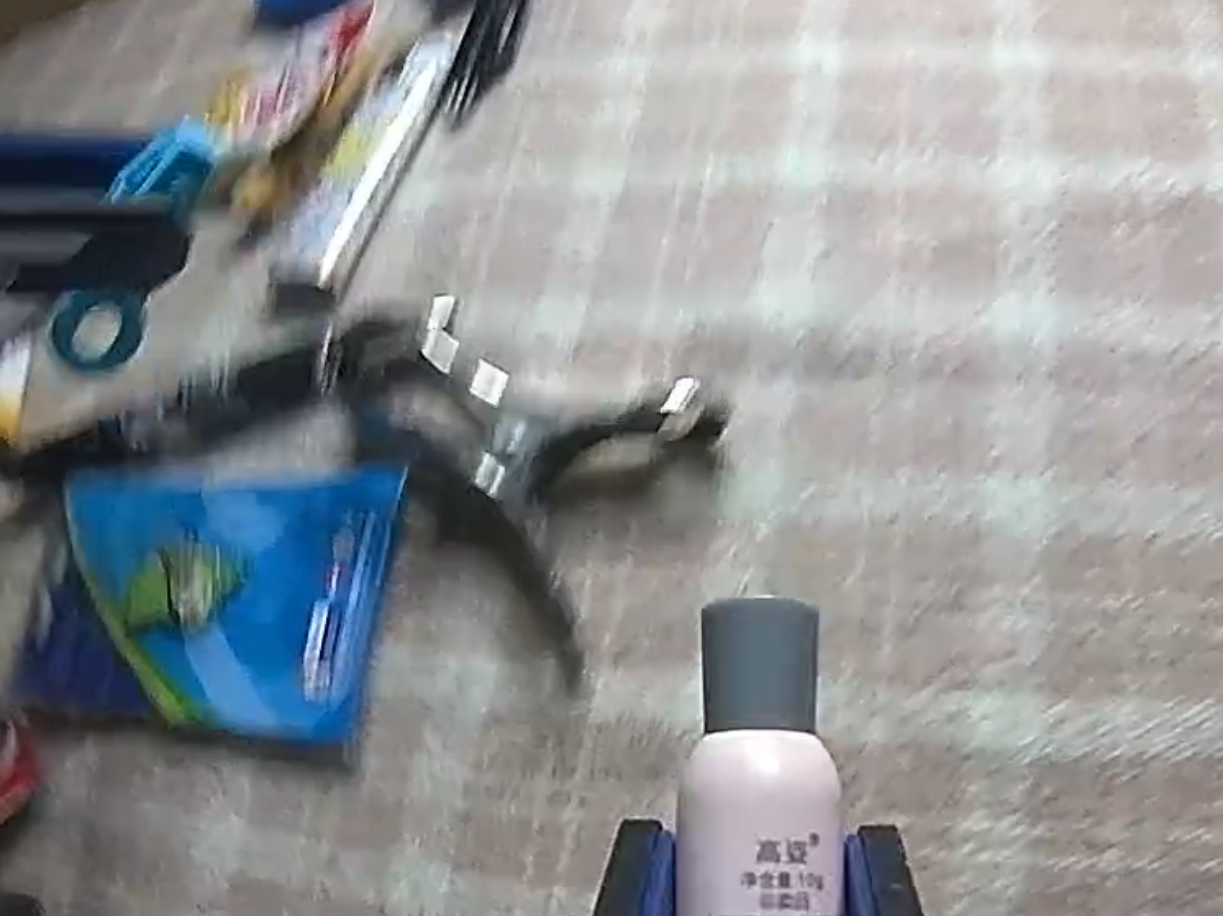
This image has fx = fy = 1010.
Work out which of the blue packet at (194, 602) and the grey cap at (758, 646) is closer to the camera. the grey cap
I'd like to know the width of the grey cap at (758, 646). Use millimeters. 14 millimeters
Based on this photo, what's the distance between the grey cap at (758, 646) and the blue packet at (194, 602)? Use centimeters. 16.6 centimeters
